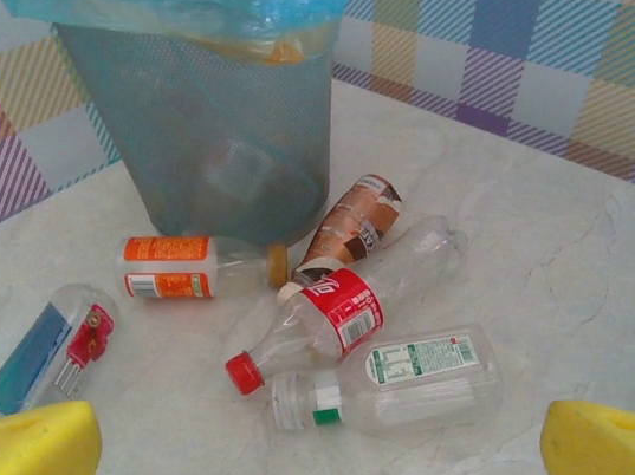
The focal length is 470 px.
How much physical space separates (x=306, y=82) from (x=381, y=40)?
45.4 centimetres

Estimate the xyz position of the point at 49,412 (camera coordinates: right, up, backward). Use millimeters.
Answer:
(-48, -32, -82)

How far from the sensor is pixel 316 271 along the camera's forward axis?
0.428m

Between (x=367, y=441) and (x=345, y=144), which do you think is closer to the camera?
(x=367, y=441)

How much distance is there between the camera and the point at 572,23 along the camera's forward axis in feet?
1.889

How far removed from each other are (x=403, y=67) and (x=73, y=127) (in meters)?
0.513

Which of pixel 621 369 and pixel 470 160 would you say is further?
pixel 470 160

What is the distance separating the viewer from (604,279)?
0.448 m

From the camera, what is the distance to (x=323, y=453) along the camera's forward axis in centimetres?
34.2

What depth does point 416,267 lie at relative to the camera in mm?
413

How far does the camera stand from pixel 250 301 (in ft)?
1.480

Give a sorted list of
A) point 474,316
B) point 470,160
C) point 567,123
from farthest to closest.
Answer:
point 567,123
point 470,160
point 474,316

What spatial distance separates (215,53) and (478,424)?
334mm

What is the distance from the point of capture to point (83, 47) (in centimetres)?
33.1

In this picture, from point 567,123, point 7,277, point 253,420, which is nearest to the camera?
point 253,420

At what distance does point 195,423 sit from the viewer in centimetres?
36.4

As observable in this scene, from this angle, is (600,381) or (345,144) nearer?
(600,381)

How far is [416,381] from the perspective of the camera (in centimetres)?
31.6

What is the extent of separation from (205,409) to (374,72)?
2.154 ft

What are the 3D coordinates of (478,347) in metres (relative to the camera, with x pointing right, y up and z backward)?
(0.113, -0.078, -0.324)

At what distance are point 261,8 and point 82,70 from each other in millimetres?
154

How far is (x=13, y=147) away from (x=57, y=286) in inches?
8.24

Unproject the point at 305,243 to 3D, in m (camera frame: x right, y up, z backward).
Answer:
(-0.013, -0.007, -0.507)
